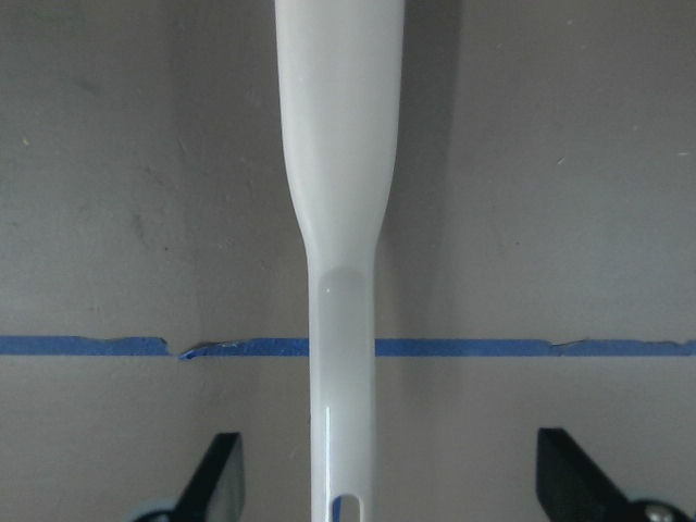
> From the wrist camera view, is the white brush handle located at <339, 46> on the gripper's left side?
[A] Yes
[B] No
A
